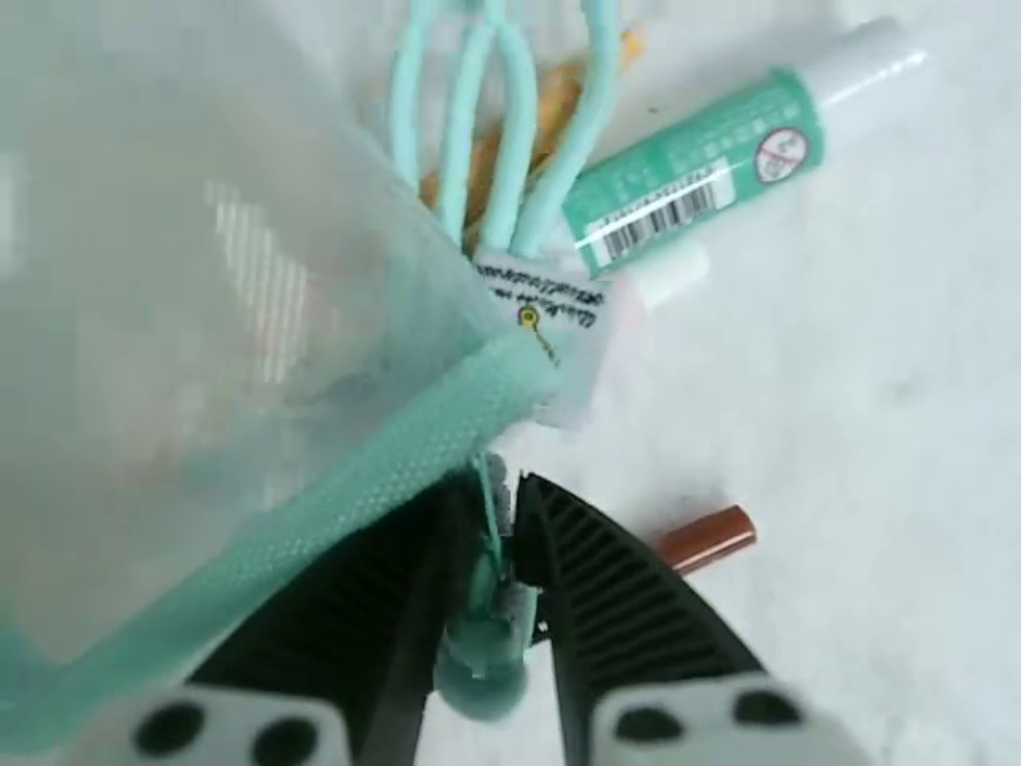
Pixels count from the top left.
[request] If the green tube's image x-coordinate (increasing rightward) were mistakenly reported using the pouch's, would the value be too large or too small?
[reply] too small
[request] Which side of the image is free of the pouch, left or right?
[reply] right
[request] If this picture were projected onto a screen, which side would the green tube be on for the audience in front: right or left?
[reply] right
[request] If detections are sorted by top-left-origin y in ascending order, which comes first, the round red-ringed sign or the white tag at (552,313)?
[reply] the round red-ringed sign
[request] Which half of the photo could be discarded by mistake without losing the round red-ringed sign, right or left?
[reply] left
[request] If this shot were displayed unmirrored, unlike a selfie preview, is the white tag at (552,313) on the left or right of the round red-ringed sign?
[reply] left
